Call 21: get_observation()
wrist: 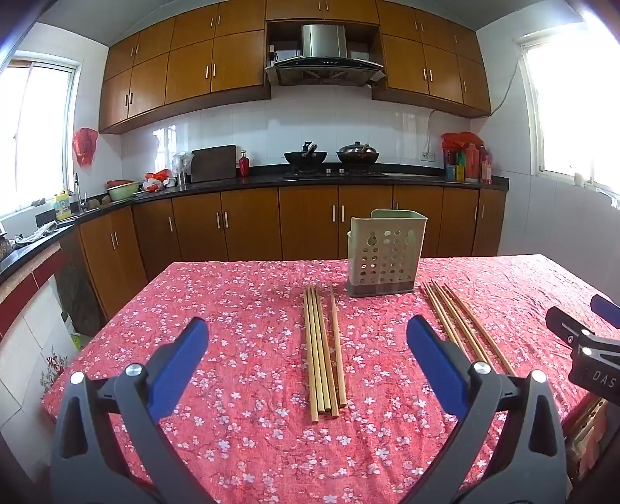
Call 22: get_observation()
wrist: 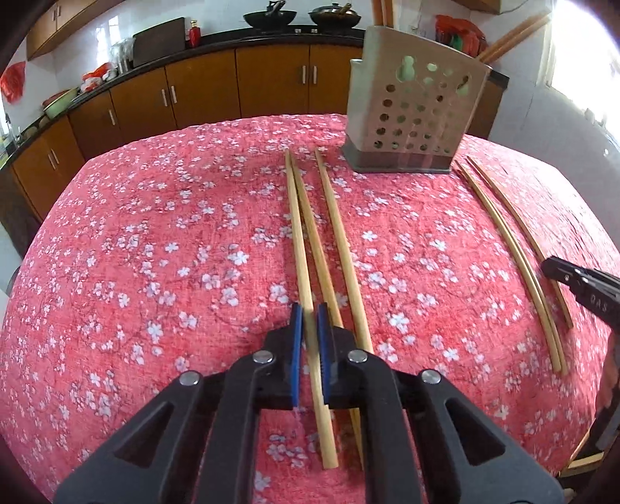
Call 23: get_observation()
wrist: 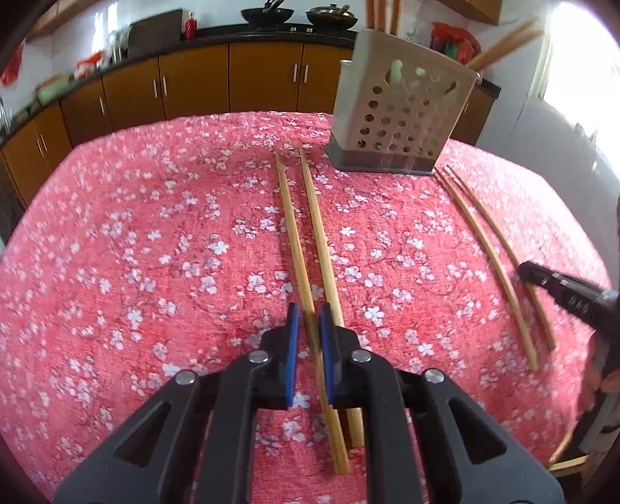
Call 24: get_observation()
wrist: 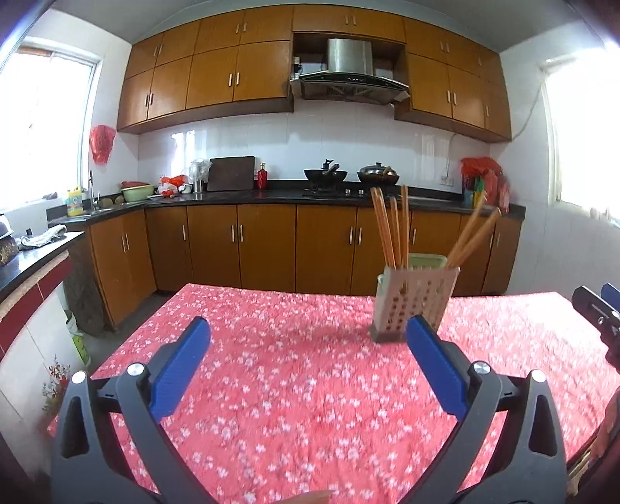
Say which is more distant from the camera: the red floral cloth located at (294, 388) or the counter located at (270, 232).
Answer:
The counter is farther.
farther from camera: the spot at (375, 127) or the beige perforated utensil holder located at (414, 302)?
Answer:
That's the spot at (375, 127).
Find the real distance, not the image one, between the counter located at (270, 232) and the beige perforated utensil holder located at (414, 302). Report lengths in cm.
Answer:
Close to 121 centimetres.
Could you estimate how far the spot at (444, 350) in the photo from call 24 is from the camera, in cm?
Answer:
Close to 8 centimetres.
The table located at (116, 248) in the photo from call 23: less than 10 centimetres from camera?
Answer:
No.
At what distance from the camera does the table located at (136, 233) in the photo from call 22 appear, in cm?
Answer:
It's about 16 centimetres away.
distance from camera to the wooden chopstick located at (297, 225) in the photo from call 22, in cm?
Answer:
16 centimetres.
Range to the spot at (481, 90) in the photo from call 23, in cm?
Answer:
It's roughly 108 centimetres from the lens.
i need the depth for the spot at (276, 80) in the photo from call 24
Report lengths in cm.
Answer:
Roughly 134 centimetres from the viewpoint.
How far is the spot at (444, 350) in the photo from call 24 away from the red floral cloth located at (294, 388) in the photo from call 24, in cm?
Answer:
Straight line: 26 centimetres.
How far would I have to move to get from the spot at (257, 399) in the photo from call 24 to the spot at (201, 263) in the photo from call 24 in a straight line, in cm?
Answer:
I get 146 centimetres.
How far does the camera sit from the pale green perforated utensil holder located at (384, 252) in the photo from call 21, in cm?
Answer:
Somewhere near 38 centimetres.
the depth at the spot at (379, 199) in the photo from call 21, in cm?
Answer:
Its depth is about 148 centimetres.
